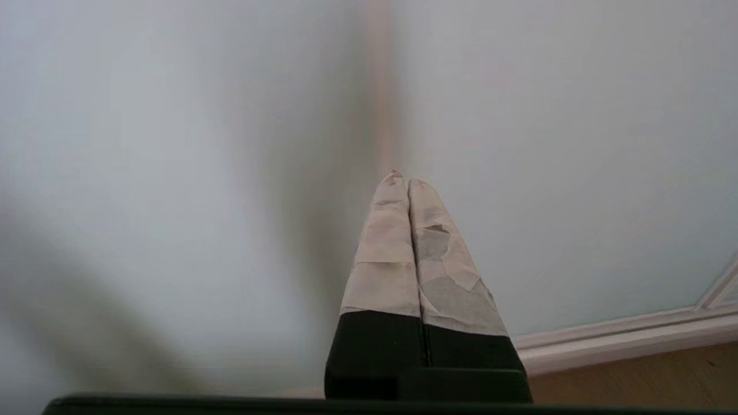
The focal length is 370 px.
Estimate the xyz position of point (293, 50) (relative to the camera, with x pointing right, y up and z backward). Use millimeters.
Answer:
(-68, 139, -324)

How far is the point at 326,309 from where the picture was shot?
0.59 m

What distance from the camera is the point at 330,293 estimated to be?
0.56 metres

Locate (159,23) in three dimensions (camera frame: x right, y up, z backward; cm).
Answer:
(-17.3, 15.0, -29.9)

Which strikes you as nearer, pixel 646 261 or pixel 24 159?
pixel 24 159

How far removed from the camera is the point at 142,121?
35.2cm

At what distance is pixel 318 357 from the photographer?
68.6 cm

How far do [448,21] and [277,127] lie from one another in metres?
0.19

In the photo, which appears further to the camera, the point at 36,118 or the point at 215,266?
the point at 215,266

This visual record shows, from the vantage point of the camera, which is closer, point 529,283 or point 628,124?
point 628,124

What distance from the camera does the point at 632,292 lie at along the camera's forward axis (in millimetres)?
661

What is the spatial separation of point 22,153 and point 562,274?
0.71 meters

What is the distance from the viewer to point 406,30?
32.3 centimetres

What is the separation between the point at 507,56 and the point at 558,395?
84.8cm

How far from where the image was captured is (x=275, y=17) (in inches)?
11.99

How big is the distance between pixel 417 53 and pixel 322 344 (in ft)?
1.69

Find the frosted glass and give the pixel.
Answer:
(548, 144)

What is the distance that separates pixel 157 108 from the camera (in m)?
0.34
